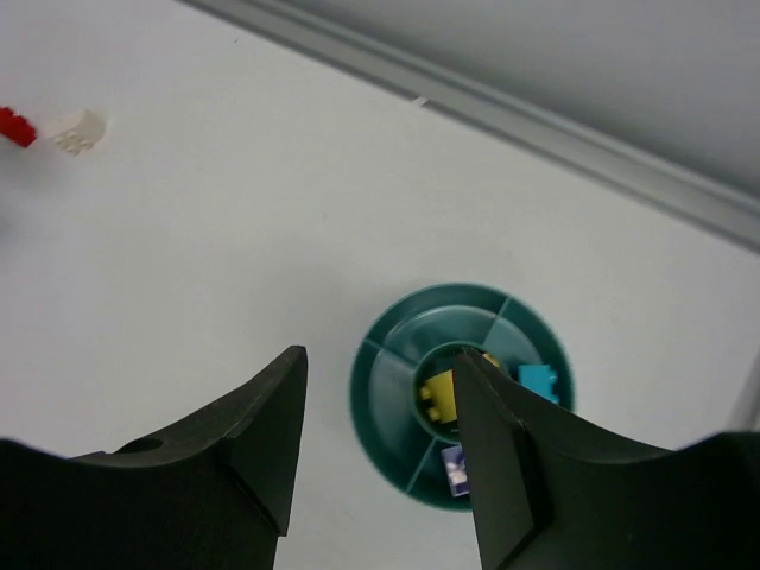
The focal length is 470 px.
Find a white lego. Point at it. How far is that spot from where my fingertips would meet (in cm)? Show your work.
Where the fingertips would meet: at (379, 358), depth ≈ 14.9 cm
White lego: at (80, 130), depth ≈ 49.7 cm
Ahead = object depth - fingertip depth = 49.7 - 14.9 = 34.8 cm
Right of the fingertips ≈ -32.9 cm
Down from the fingertips ≈ -19.5 cm
Distance = sqrt(ahead^2 + right^2 + down^2) = sqrt(34.8^2 + (-32.9)^2 + (-19.5)^2) = 51.7 cm
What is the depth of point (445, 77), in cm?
47.7
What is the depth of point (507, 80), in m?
0.46
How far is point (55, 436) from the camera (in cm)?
43.4
